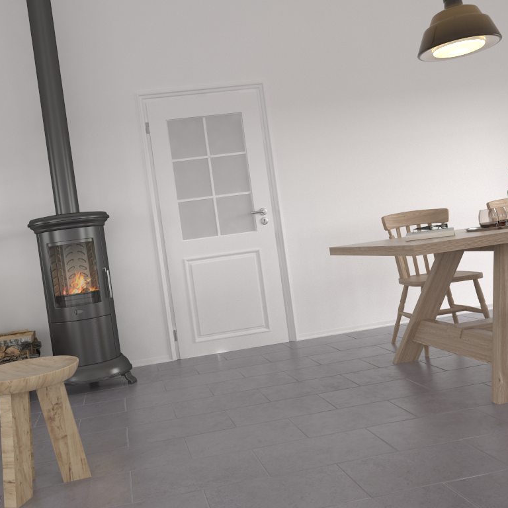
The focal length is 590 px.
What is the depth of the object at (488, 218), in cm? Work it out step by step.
Opposite edges: (478, 217), (498, 217)
Actual span ≈ 10.4 cm
Span in pixels = 498 − 478 = 20 px
Distance = focal length × actual span ÷ span in pixels = 590 × 10.4 ÷ 20 = 306.8 cm
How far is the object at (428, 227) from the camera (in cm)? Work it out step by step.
Opposite edges: (413, 229), (448, 225)
Actual span ≈ 18.0 cm
Span in pixels = √((448 − 413)² + (229 − 225)²) = 35 px
Distance = focal length × actual span ÷ span in pixels = 590 × 18.0 ÷ 35 = 303.4 cm
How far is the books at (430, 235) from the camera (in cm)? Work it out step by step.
Opposite edges: (405, 236), (454, 230)
Actual span ≈ 25.3 cm
Span in pixels = √((454 − 405)² + (236 − 230)²) = 49 px
Distance = focal length × actual span ÷ span in pixels = 590 × 25.3 ÷ 49 = 304.6 cm
